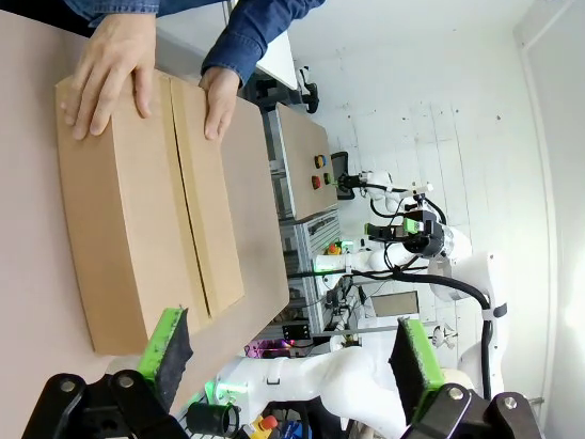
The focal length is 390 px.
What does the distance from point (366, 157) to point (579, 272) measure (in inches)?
79.62

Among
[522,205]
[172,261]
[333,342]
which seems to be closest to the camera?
[172,261]

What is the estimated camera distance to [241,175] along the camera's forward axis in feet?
3.083

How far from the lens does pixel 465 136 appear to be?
299.4cm

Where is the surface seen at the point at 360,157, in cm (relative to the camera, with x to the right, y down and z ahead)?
(58.1, -52.8, 325.4)

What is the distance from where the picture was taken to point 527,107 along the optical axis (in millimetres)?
2798

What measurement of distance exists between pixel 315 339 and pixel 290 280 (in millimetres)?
340

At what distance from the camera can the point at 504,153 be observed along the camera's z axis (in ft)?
9.542

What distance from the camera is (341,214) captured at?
3238 millimetres

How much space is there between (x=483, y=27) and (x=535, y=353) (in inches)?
115.88

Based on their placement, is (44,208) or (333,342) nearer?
(44,208)

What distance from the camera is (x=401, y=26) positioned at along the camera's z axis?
2748mm

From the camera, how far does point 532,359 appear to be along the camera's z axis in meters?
2.995

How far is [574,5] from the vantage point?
1.724m

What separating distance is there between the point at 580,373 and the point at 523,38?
2.779 meters

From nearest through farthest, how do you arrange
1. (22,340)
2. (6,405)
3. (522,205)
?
1. (6,405)
2. (22,340)
3. (522,205)

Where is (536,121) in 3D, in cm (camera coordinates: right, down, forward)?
(206.4, -82.9, 275.7)

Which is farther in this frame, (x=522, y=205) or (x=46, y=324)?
(x=522, y=205)

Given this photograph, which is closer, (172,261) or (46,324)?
(46,324)

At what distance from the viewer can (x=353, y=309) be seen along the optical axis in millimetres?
2434

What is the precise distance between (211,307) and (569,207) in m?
3.007

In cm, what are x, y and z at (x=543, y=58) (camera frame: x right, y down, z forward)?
(196.8, -125.1, 239.1)

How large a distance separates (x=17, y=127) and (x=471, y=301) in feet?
11.871
